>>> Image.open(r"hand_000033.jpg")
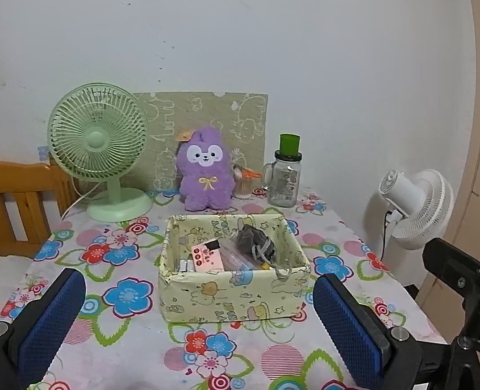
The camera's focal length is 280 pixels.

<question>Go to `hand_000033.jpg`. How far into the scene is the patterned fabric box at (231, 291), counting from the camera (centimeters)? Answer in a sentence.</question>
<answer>The patterned fabric box at (231, 291) sits 33.1 cm from the camera.</answer>
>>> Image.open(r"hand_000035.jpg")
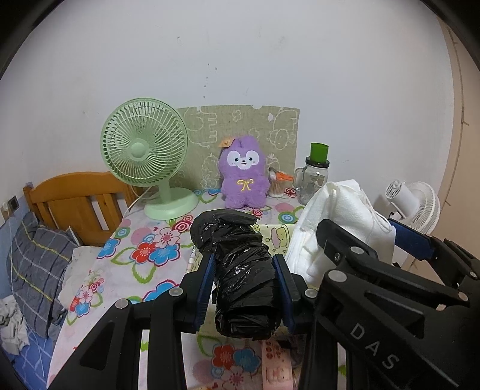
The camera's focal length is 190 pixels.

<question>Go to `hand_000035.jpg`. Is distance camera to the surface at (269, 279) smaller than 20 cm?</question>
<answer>yes</answer>
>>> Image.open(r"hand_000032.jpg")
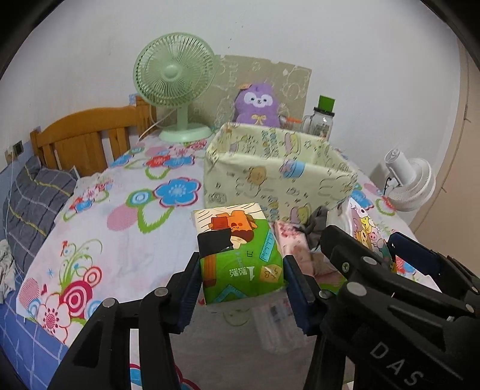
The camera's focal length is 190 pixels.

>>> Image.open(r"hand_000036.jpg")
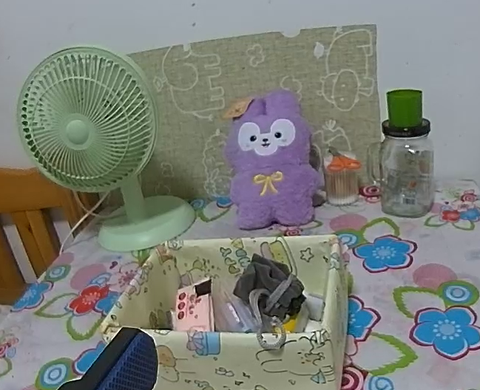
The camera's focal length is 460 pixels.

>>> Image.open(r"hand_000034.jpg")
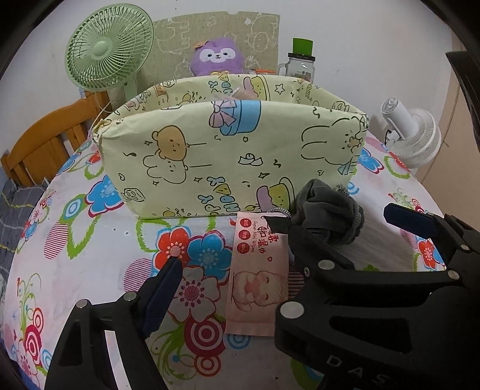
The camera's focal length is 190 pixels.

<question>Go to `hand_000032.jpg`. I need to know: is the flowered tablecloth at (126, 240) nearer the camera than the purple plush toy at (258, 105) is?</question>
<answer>yes</answer>
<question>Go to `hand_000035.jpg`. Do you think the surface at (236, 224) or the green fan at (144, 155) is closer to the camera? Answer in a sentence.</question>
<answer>Looking at the surface at (236, 224) and the green fan at (144, 155), what sits nearer the lens is the surface at (236, 224).</answer>
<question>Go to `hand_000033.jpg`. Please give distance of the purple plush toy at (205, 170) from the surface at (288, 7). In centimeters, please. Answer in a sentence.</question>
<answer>The vector from the purple plush toy at (205, 170) to the surface at (288, 7) has a length of 52.8 cm.</answer>
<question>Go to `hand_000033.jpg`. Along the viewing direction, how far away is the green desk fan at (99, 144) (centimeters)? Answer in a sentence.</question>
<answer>In camera coordinates, the green desk fan at (99, 144) has a depth of 47.5 cm.</answer>
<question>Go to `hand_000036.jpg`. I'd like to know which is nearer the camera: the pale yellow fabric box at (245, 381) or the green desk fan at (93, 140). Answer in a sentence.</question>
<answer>Of the pale yellow fabric box at (245, 381) and the green desk fan at (93, 140), the lower depth value goes to the pale yellow fabric box.</answer>
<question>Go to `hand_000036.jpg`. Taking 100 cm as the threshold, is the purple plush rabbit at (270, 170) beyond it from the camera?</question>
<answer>no</answer>
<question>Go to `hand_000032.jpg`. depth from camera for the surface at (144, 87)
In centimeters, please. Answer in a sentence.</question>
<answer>The camera depth at the surface at (144, 87) is 34.7 cm.</answer>
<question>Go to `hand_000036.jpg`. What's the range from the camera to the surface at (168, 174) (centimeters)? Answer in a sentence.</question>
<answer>Relative to the camera, the surface at (168, 174) sits at a depth of 85.7 cm.</answer>
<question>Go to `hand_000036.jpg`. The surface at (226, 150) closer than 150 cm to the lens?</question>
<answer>yes</answer>
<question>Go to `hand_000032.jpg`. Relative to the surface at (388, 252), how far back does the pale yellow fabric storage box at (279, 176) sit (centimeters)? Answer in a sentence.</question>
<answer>The pale yellow fabric storage box at (279, 176) is farther from the camera than the surface at (388, 252) by 10.7 cm.</answer>
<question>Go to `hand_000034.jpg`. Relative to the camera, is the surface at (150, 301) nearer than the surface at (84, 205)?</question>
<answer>yes</answer>
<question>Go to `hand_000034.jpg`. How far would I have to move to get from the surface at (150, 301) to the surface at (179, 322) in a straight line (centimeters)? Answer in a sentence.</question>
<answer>The 3D distance between the surface at (150, 301) and the surface at (179, 322) comes to 5.0 cm.</answer>
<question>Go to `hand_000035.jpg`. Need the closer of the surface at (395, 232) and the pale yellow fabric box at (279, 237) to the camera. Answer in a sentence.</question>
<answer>Between the surface at (395, 232) and the pale yellow fabric box at (279, 237), the one more in the foreground is the surface at (395, 232).</answer>
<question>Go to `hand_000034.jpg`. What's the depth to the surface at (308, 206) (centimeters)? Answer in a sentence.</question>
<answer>The surface at (308, 206) appears at a camera distance of 11.5 cm.</answer>
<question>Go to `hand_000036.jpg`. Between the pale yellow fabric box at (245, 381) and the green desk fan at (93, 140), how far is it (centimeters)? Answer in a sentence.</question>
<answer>The pale yellow fabric box at (245, 381) lies at a distance from the green desk fan at (93, 140) of about 39.4 cm.</answer>
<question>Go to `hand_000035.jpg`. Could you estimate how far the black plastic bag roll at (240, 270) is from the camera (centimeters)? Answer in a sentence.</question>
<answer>In camera coordinates, the black plastic bag roll at (240, 270) has a depth of 10.1 cm.</answer>
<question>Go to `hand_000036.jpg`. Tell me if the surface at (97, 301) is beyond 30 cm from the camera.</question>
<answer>yes</answer>
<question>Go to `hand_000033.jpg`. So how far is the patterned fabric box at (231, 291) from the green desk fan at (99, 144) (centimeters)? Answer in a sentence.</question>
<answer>The actual distance between the patterned fabric box at (231, 291) and the green desk fan at (99, 144) is close to 37.1 cm.</answer>
